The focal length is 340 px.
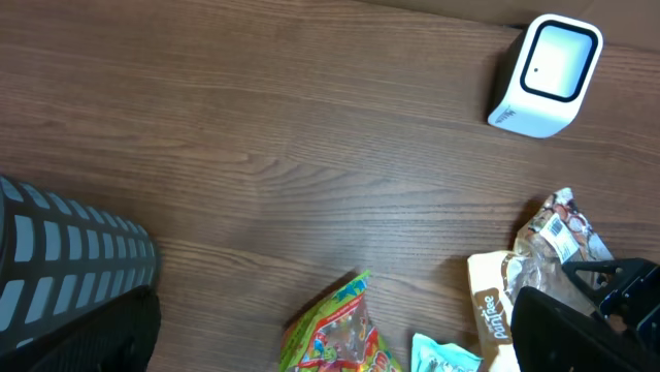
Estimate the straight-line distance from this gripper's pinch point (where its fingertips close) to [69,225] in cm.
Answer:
22.4

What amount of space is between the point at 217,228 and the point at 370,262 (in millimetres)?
198

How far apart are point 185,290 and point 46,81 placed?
0.348 m

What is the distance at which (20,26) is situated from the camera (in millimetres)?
469

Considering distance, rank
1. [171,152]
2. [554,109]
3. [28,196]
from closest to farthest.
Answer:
[28,196]
[554,109]
[171,152]

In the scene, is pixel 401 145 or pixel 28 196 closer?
pixel 28 196

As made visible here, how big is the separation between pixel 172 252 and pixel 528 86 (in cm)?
48.0

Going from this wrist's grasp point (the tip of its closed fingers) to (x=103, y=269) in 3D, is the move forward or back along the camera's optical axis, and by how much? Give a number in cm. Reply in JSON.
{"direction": "forward", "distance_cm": 16.9}

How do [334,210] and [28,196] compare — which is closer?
[28,196]

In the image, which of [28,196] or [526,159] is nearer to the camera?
[28,196]

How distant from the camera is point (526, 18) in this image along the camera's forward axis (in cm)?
47.3

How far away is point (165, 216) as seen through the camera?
0.424 m

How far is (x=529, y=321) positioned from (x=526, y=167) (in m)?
0.424

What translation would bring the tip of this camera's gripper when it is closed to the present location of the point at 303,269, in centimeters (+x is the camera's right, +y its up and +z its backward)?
(-3.3, -6.8, -32.1)

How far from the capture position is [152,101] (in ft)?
1.485

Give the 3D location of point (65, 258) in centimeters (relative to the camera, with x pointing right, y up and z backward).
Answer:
(-17.5, -4.7, -21.8)

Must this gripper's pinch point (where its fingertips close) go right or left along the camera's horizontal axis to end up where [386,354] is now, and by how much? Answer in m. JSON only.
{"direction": "right", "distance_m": 0.063}

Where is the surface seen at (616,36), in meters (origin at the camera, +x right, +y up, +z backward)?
(0.410, 0.216, -0.477)

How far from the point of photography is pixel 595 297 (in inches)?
13.05

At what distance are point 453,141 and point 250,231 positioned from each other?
29.4 centimetres

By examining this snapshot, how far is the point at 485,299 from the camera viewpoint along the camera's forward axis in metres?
0.378

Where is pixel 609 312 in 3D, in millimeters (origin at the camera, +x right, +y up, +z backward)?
(269, -121, -320)

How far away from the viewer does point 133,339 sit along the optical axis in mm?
80

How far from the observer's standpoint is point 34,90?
17.77 inches

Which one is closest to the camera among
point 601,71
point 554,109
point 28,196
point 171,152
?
point 28,196

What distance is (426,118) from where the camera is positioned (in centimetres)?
45.8

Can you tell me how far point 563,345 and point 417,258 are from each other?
0.357m
